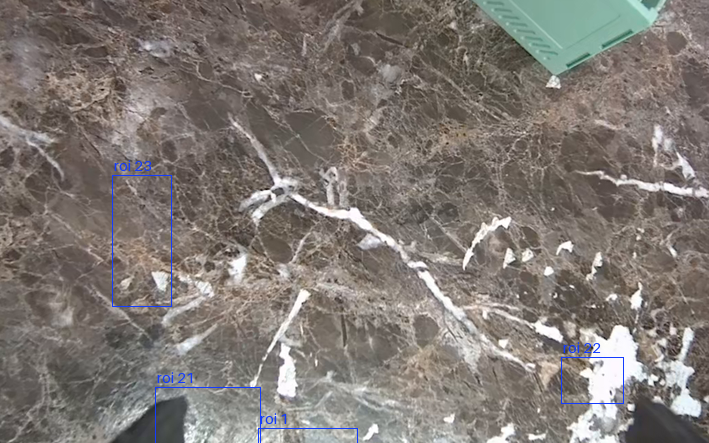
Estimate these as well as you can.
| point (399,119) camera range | 27.7 centimeters |
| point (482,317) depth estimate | 28.5 centimeters |
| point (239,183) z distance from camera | 26.9 centimeters |
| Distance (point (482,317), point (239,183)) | 16.3 centimeters |
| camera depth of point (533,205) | 28.7 centimeters |
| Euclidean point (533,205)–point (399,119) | 10.1 centimeters |
